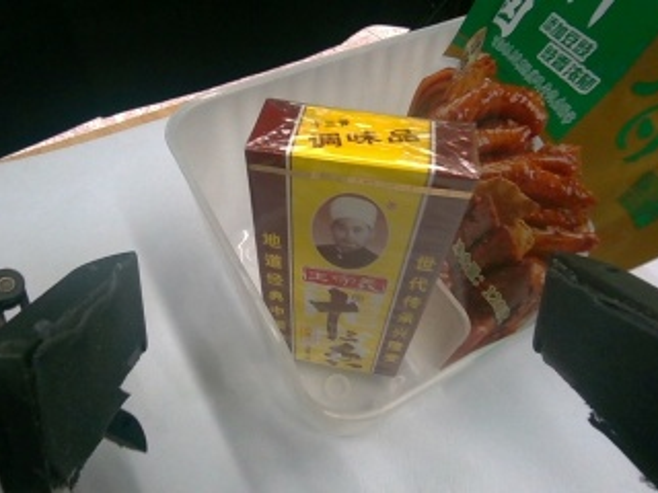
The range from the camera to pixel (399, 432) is 0.201 m.
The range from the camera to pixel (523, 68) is 0.181 m.
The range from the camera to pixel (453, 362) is 0.178 m.
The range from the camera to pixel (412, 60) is 0.247 m.
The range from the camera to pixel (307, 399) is 0.156 m.
